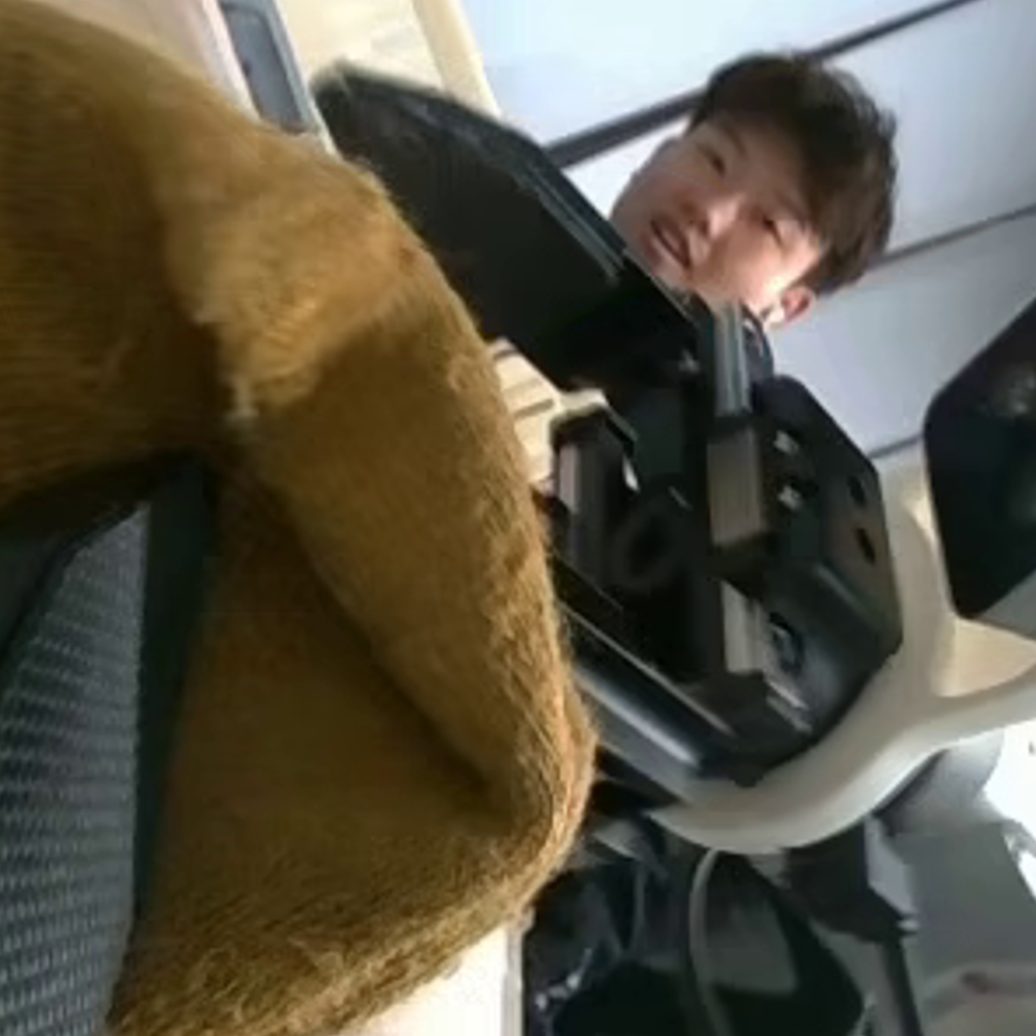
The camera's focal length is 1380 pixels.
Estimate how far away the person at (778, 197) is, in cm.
96.7
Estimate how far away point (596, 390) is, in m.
0.227
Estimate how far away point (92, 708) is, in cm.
7.7
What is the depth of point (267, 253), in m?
0.092
